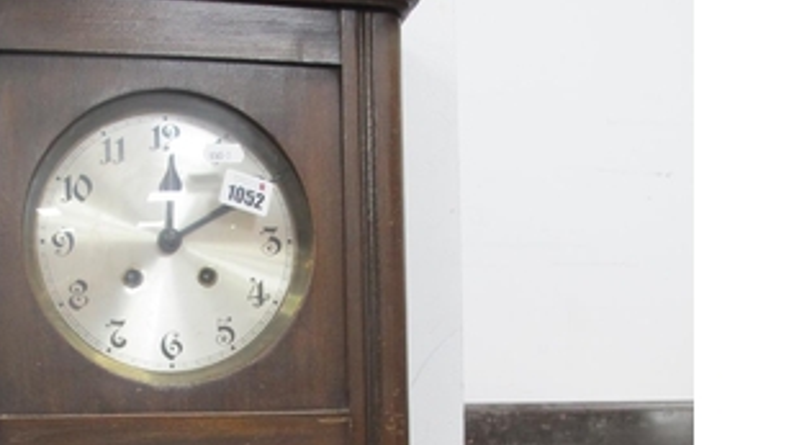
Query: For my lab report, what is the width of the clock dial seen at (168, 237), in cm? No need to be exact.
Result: 19 centimetres
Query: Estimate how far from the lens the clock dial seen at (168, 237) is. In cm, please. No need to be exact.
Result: 111 centimetres
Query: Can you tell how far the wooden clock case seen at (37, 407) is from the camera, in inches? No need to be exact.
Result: 42 inches
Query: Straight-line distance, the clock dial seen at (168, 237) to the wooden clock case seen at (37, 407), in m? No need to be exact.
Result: 0.14 metres
